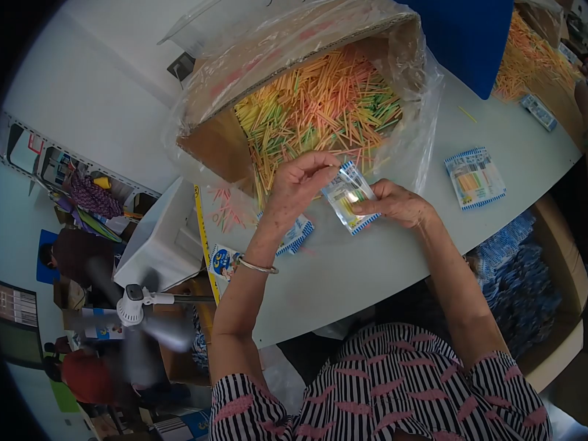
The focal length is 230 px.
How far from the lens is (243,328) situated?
317mm

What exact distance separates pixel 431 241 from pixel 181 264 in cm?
76.2

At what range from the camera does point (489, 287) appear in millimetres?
403

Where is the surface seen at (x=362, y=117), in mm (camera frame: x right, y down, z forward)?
(138, -219, 424)

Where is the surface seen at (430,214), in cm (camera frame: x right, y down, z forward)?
(19.7, -1.0, 28.4)

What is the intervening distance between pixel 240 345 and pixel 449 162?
0.47 meters

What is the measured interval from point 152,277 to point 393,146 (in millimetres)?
803

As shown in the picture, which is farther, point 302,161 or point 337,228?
point 337,228

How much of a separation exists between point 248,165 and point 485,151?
1.631ft

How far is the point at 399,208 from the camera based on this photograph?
290 millimetres

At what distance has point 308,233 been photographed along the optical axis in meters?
0.42

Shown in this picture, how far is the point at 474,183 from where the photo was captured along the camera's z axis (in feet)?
0.98

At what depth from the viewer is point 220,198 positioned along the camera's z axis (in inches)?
22.23

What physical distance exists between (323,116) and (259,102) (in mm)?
177

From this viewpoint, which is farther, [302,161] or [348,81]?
[348,81]

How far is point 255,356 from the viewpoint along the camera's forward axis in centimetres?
30.8

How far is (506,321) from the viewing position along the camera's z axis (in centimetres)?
35.4

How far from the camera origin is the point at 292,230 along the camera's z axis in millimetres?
429

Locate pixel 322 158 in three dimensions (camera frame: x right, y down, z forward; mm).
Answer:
(34, -79, 279)

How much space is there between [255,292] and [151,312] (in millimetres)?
941
